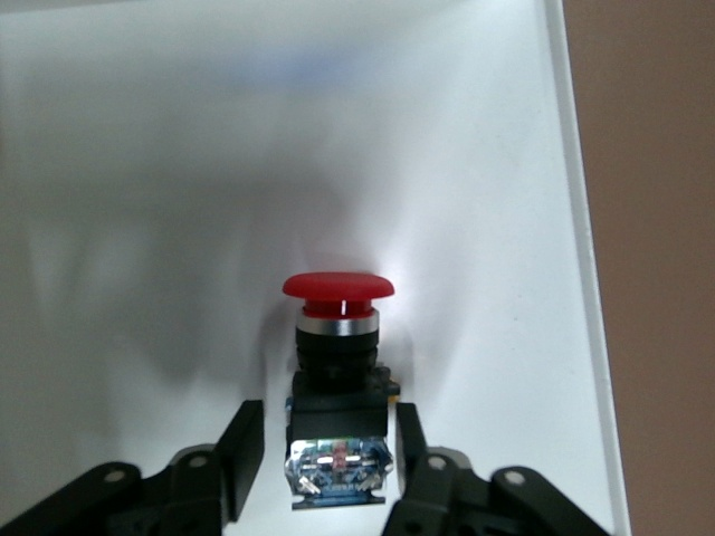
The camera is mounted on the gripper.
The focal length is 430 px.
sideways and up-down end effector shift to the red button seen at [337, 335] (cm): right 0, up 4
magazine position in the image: Not in this picture.
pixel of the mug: Mug not found.
